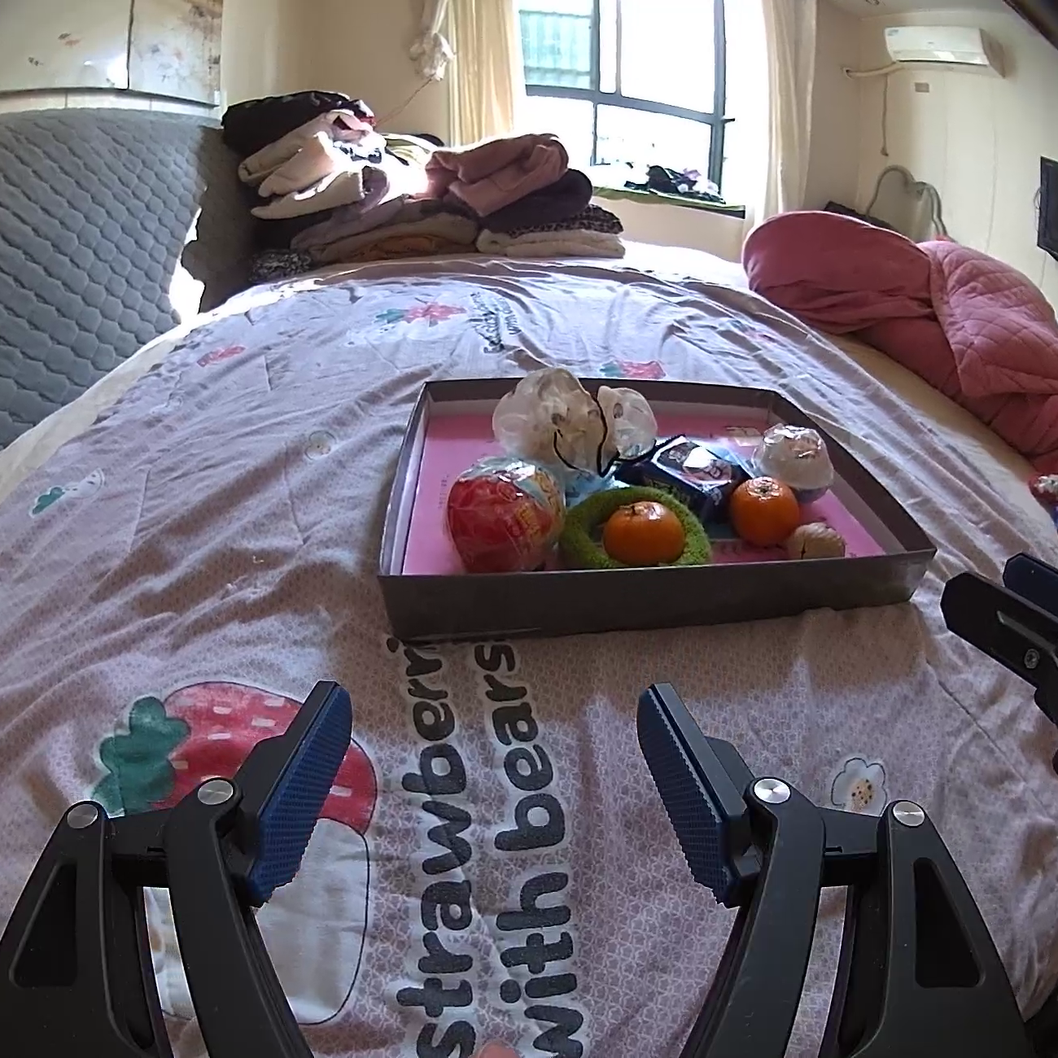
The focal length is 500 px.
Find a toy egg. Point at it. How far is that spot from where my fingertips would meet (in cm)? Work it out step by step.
Where the fingertips would meet: pixel (498, 689), depth ≈ 13.1 cm
Toy egg: pixel (504, 512), depth ≈ 20.6 cm
Ahead = object depth - fingertip depth = 20.6 - 13.1 = 7.5 cm
Right of the fingertips ≈ 0.2 cm
Down from the fingertips ≈ -5.4 cm
Total distance = sqrt(ahead^2 + right^2 + down^2) = sqrt(7.5^2 + 0.2^2 + (-5.4)^2) = 9.2 cm
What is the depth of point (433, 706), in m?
0.186
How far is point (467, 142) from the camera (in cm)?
187.4
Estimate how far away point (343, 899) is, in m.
0.127
